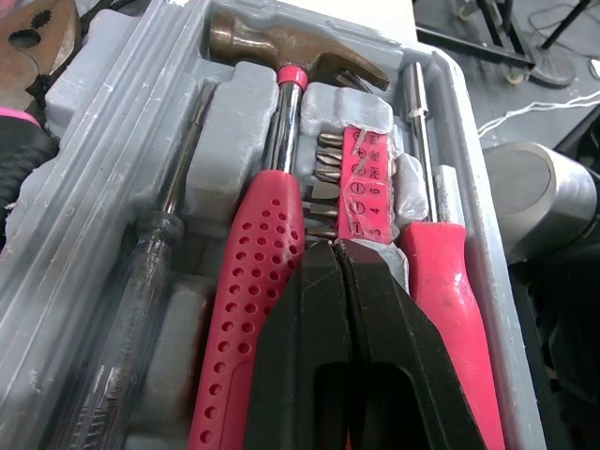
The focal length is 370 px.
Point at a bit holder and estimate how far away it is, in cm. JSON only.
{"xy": [361, 184], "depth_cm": 12.0}
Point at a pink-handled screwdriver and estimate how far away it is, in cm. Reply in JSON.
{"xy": [450, 281], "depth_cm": 10.4}
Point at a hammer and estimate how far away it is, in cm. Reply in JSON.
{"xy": [280, 42], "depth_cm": 14.6}
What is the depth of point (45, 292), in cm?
8.1
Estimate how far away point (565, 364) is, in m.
0.203
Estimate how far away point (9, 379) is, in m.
0.072
